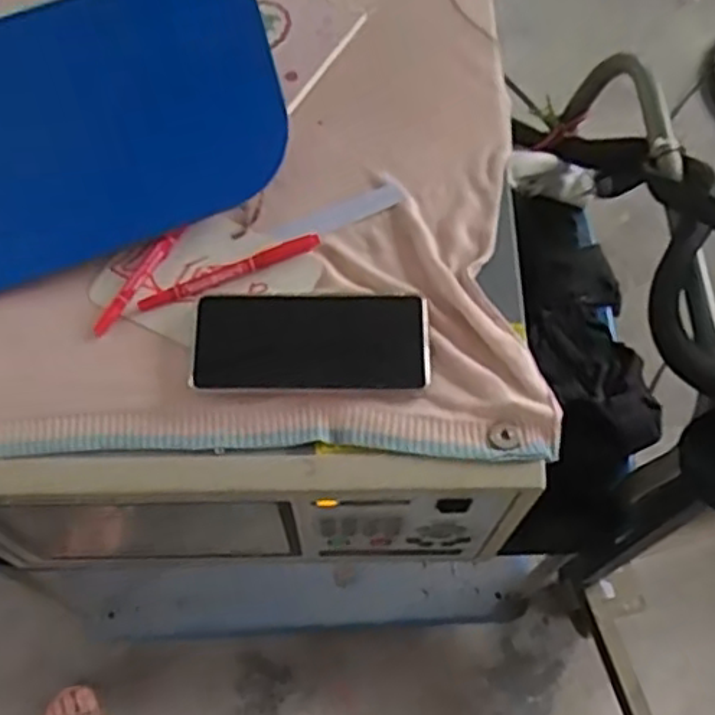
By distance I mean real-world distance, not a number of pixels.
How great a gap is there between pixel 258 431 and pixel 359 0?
1.132ft

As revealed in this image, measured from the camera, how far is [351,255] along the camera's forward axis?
23.06 inches

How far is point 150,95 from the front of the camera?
0.685 metres

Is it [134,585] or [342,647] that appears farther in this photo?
[342,647]

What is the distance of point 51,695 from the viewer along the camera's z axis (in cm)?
118.1

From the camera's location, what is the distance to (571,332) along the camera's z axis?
778mm

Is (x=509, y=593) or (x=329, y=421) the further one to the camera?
(x=509, y=593)

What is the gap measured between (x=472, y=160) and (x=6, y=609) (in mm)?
1037

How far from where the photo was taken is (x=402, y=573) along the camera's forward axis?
1188 millimetres

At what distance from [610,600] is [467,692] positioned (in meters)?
0.281

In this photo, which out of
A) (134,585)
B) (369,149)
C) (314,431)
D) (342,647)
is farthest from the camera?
(342,647)

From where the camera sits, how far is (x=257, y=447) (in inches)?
20.64

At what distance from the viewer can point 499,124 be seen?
624 millimetres

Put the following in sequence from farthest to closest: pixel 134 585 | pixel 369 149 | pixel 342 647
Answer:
pixel 342 647
pixel 134 585
pixel 369 149

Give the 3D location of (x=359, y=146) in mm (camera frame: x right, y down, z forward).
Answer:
(1, -161, 635)

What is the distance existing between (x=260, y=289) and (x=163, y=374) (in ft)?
0.296

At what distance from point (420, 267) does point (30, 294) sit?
0.894 ft

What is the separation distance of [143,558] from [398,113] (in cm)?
41.9

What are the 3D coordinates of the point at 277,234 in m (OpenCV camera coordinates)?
(-0.060, -0.090, 0.604)

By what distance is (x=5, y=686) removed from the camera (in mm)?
1189

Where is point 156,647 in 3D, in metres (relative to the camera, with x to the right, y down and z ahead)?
(-0.318, 0.458, 1.217)

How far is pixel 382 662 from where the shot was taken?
4.093ft

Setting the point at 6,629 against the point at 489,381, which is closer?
the point at 489,381
